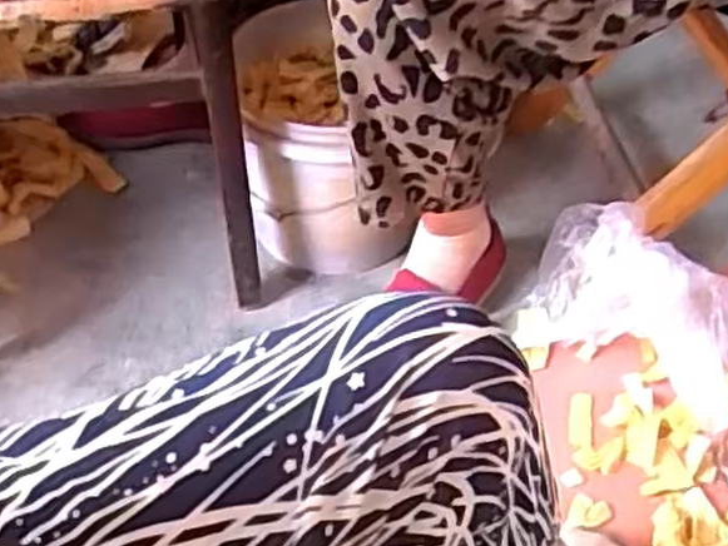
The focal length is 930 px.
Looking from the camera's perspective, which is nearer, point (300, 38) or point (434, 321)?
point (434, 321)

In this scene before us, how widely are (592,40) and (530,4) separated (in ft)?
0.22

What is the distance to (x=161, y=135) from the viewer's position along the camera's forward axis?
1174 millimetres

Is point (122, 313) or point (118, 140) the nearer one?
point (122, 313)

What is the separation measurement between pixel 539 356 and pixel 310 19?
1.455ft

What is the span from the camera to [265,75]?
1.03 meters

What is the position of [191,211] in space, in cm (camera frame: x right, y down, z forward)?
(-20.5, -7.3, 110.8)

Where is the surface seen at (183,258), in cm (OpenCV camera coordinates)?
(-20.4, -1.6, 105.7)

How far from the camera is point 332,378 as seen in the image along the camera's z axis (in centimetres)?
38.9

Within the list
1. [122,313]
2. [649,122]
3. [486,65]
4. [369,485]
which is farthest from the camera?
[649,122]

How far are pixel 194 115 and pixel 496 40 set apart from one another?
0.53m

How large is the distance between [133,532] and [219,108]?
0.54m

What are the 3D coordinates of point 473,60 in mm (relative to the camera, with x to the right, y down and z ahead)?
(82, -159, 695)

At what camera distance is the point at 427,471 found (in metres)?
0.39

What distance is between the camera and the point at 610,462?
2.930ft

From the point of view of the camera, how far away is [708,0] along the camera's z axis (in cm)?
71.9

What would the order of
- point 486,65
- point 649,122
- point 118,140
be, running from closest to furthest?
1. point 486,65
2. point 118,140
3. point 649,122

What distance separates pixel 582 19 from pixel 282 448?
456 millimetres

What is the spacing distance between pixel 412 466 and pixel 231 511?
0.08 metres

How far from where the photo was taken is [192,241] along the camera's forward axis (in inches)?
42.02

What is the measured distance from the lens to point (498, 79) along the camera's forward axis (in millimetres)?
714

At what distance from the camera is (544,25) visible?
700 mm

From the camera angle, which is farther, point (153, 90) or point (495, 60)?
point (153, 90)
